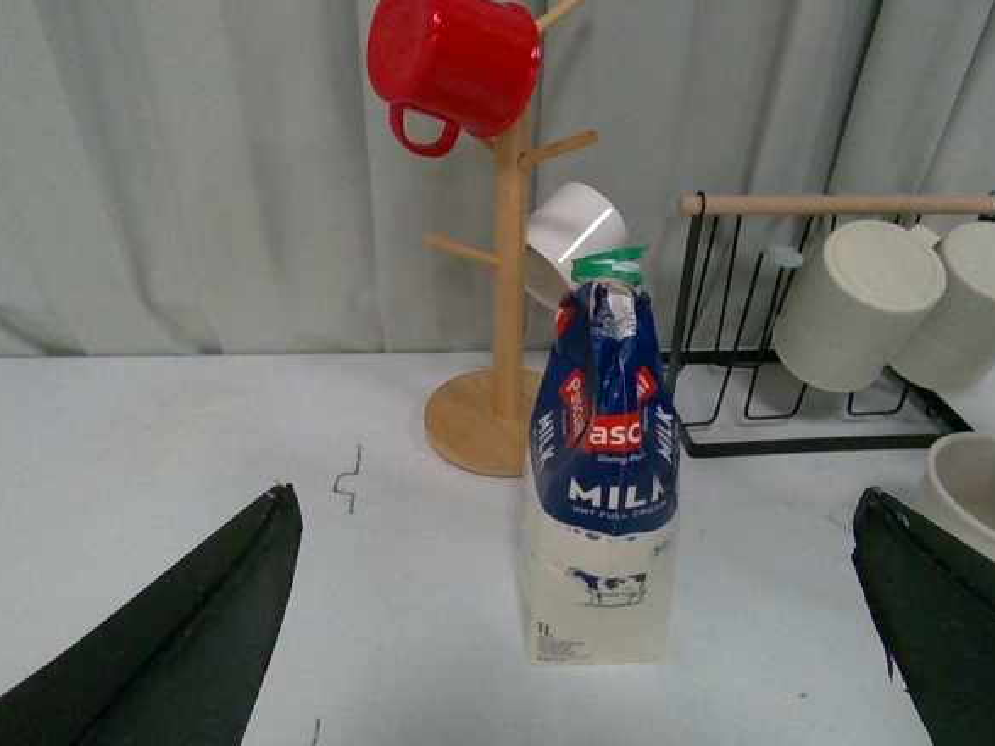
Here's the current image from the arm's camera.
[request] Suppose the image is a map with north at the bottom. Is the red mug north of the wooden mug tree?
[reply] no
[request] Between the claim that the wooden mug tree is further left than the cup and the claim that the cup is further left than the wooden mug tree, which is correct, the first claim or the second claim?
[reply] the first claim
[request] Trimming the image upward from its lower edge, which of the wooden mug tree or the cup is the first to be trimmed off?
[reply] the wooden mug tree
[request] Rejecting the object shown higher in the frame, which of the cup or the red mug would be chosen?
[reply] the cup
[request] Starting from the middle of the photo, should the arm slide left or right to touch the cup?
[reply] right
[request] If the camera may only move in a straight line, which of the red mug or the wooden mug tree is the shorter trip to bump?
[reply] the red mug
